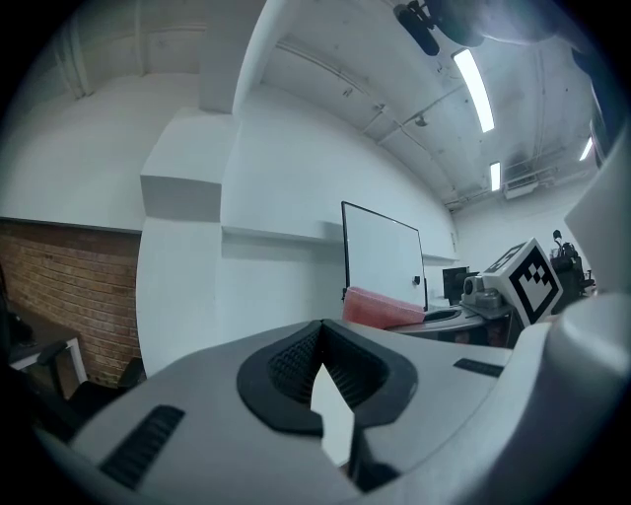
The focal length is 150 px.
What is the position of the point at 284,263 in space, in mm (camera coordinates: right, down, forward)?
(-222, 98, 1001)

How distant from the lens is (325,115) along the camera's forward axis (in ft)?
4.532

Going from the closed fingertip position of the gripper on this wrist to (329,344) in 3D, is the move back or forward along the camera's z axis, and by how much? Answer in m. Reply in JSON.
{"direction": "back", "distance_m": 0.018}

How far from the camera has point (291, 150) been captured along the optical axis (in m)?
1.026

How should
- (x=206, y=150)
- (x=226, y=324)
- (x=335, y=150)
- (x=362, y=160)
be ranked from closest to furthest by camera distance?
(x=206, y=150)
(x=226, y=324)
(x=335, y=150)
(x=362, y=160)

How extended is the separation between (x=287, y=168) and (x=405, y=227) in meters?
1.253

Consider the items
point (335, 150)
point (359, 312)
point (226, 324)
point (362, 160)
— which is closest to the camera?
point (359, 312)

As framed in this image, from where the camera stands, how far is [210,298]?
23.10 inches

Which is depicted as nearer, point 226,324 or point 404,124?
point 226,324

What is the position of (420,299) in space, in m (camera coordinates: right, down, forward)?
(1.074, 0.519, 1.325)

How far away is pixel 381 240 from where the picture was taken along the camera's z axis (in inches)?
43.88

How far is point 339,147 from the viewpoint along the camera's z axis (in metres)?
1.353

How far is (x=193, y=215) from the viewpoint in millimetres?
594

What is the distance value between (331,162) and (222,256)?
1.172 m

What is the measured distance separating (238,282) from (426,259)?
8.835ft

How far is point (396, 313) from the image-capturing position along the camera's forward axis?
5.53 inches

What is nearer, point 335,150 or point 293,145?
point 293,145

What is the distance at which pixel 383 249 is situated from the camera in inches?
43.65

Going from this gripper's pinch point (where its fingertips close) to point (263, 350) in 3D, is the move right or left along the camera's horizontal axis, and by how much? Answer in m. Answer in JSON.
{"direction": "left", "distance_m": 0.034}

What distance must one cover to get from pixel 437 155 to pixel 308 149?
2422mm

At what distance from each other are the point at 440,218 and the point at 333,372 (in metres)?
3.995

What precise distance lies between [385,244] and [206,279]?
1.206m

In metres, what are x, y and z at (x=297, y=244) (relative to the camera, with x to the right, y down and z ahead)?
(-0.144, -0.039, 1.078)

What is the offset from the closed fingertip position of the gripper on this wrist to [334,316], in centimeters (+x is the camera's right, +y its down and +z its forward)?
(13.3, 47.6, 100.8)

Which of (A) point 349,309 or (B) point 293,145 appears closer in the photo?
(A) point 349,309

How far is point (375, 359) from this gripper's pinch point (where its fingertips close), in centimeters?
5.6

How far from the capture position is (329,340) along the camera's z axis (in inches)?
3.59
